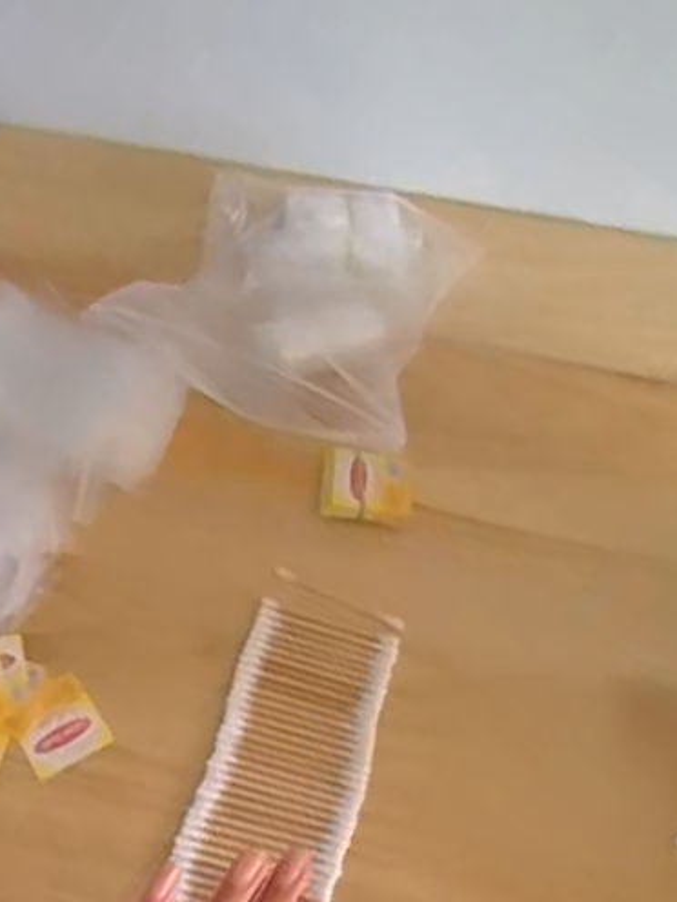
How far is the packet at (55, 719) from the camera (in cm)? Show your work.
Opposite edges: (38, 682), (82, 760)
Actual size ≈ 4.2 cm
Apparent size = √((82 − 38)² + (760 − 682)²) = 90 px
Focal length ≈ 1170 px
Distance = focal length × actual size ÷ apparent size = 1170 × 4.2 ÷ 90 = 54.6 cm
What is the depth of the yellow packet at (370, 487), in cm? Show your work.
Opposite edges: (319, 489), (409, 489)
Actual size ≈ 4.9 cm
Apparent size = 409 − 319 = 90 px
Distance = focal length × actual size ÷ apparent size = 1170 × 4.9 ÷ 90 = 63.7 cm
